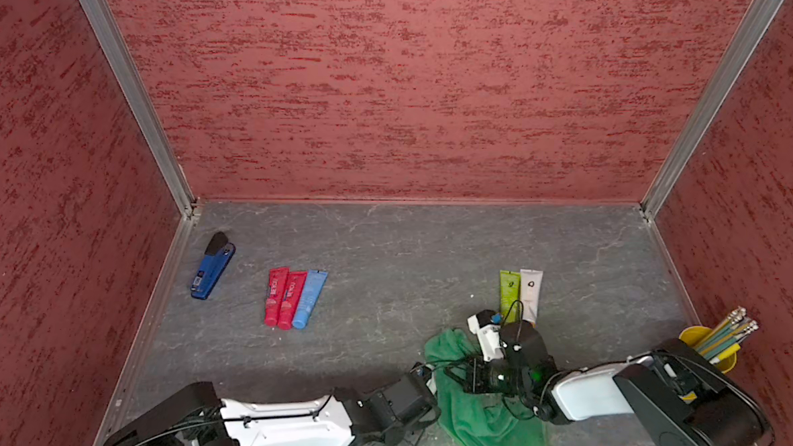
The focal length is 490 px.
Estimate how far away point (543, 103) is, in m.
1.035
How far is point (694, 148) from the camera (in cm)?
110.3
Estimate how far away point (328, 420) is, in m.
0.578
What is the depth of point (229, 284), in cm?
108.1
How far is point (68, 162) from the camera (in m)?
0.825
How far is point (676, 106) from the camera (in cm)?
105.4
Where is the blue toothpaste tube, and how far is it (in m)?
(314, 285), 1.061 m
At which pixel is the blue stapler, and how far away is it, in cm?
(220, 251), 112.2 cm
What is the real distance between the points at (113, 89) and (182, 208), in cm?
35.4
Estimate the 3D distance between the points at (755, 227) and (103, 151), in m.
1.245
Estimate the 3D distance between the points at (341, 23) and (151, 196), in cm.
58.6
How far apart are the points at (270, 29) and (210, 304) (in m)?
0.577
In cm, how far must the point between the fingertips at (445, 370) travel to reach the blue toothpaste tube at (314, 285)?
33.8
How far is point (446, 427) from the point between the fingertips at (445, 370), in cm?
11.0
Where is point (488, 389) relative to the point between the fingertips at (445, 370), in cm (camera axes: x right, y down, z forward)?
6.6, 1.1, -9.1
